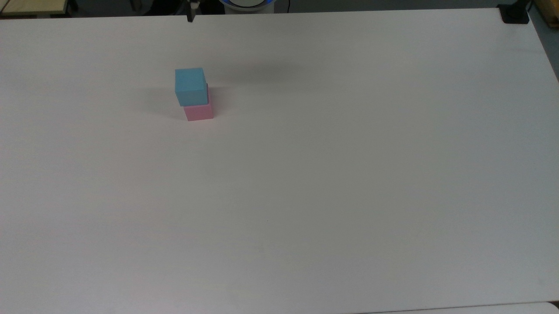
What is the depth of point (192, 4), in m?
0.596
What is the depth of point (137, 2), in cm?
62.4
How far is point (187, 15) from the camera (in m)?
0.611
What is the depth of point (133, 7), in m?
0.618
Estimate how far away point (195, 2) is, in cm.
60.4
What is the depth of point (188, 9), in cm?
60.2
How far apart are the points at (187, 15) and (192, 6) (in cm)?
1.9
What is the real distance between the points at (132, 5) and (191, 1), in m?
0.101
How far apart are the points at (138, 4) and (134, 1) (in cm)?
1.8
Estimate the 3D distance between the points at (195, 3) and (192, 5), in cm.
1.0
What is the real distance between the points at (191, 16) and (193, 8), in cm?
1.6
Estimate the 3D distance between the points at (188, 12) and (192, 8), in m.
0.009
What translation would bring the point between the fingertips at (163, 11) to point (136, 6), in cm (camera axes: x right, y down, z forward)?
-4.2, -0.7, -0.4
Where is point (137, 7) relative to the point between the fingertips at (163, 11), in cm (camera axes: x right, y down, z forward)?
-4.3, -0.7, -0.1
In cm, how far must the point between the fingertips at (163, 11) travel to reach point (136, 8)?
4.3
